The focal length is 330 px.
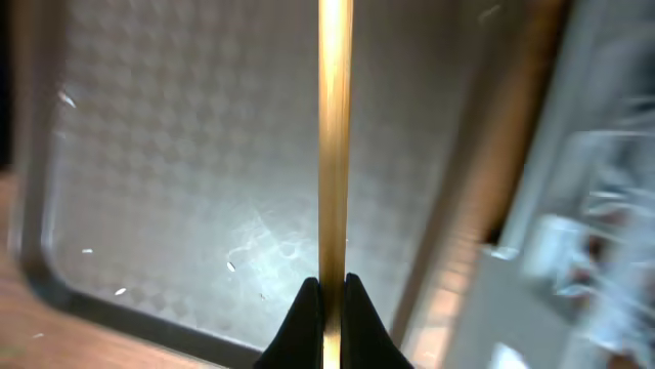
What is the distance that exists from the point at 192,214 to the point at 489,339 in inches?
8.09

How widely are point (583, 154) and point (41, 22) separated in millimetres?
339

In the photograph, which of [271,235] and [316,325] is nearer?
[316,325]

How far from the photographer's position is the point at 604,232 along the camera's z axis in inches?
7.68

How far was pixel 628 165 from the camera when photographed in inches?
7.39

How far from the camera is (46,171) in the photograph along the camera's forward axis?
0.801 ft

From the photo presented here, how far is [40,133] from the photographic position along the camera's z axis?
9.37 inches

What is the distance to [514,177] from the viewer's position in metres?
0.205

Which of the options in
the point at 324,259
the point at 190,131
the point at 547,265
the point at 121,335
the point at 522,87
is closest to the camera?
the point at 324,259

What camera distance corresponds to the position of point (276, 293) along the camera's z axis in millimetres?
240

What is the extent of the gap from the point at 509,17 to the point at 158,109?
0.230 metres

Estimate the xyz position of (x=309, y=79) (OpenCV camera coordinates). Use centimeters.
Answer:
(-1.0, -6.6, 21.2)

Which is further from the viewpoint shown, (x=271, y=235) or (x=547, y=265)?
(x=271, y=235)

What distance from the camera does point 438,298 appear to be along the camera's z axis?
223mm

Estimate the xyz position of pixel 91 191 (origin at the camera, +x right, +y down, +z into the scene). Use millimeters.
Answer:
(-173, 6, 245)

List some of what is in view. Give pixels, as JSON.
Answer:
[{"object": "thin wooden chopstick", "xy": [335, 133]}]

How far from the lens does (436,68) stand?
0.661 feet

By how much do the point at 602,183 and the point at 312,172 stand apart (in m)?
0.172
